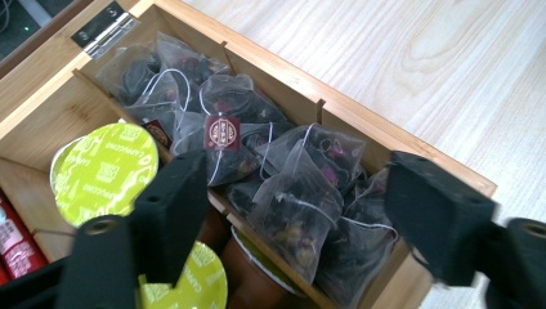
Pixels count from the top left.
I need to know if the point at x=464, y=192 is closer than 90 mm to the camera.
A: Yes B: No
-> A
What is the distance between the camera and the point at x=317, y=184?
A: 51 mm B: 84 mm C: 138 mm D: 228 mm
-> C
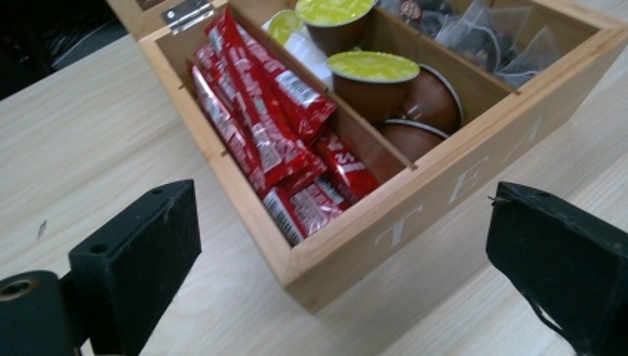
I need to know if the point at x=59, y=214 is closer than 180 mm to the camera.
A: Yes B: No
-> B
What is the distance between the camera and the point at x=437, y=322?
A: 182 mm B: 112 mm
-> A
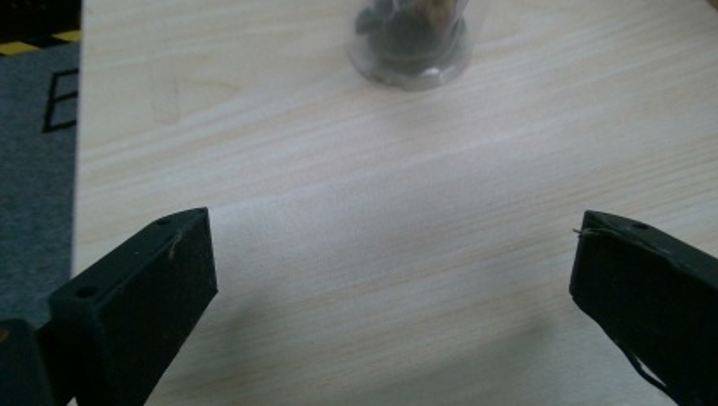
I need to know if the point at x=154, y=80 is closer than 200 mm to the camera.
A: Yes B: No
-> A
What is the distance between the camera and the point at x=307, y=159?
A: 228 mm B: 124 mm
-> B
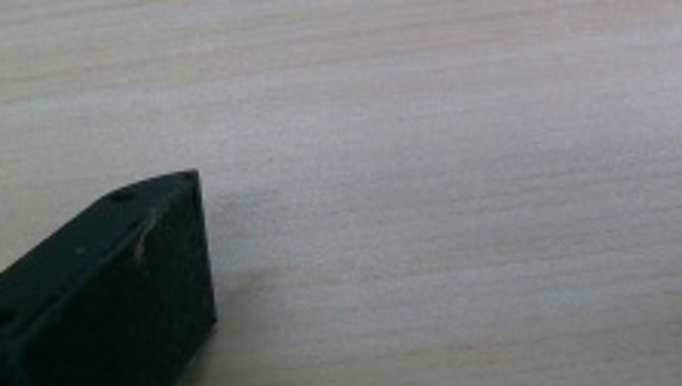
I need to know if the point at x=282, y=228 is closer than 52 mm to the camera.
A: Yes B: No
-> B
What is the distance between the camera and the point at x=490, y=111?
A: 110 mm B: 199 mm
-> A
